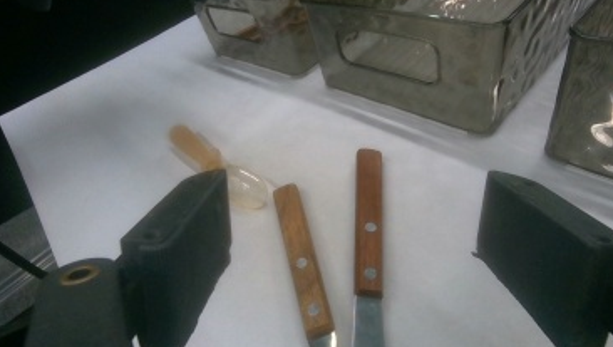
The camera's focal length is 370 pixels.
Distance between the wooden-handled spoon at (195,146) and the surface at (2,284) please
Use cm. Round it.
roughly 126 centimetres
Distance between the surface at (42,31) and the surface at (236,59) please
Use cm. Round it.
roughly 39 centimetres
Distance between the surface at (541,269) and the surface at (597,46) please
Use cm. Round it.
roughly 13 centimetres
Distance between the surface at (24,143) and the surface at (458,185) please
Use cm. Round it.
roughly 43 centimetres
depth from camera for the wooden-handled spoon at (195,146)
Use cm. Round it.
roughly 30 centimetres
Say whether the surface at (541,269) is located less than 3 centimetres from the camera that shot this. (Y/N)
N
